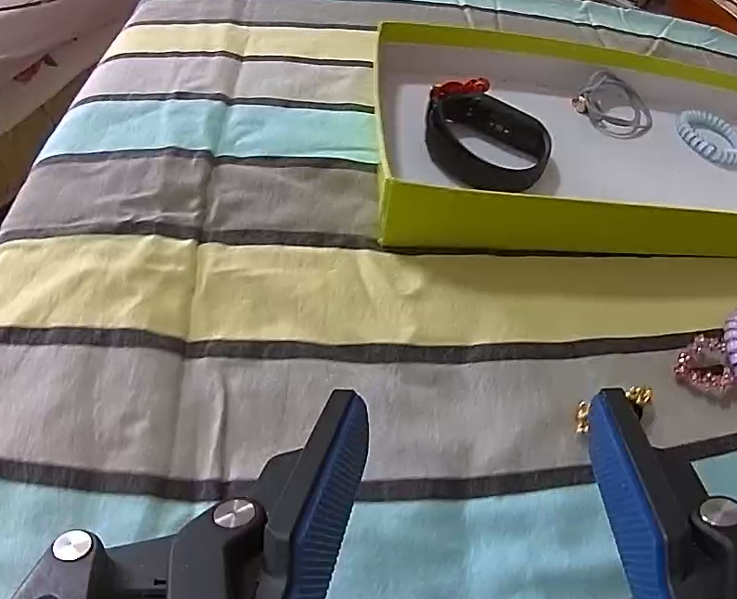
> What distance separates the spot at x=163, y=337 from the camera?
19.4 cm
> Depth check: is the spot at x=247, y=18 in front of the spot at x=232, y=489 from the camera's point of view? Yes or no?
no
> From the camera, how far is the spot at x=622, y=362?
20.6 cm
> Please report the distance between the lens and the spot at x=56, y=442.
16.3 cm
